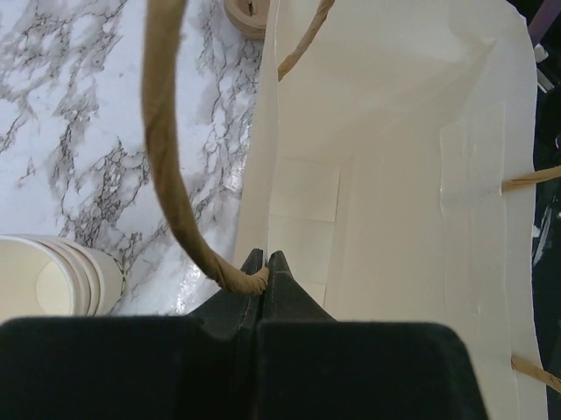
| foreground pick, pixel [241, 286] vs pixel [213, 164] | Pixel [241, 286] |
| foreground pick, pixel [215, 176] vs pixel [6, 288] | Pixel [6, 288] |
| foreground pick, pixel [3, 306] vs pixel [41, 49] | Pixel [3, 306] |
